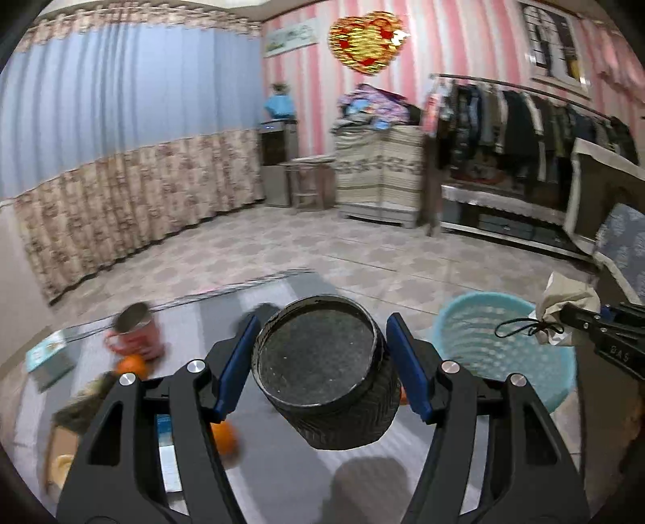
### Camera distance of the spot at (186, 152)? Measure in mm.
Approx. 2079 millimetres

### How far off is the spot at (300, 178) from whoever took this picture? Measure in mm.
Approx. 2660 millimetres

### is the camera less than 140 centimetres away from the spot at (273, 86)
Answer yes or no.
No

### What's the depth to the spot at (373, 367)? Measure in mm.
Approx. 83 millimetres

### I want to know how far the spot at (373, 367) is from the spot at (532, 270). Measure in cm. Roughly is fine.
Approx. 188 centimetres

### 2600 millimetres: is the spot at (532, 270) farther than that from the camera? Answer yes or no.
No

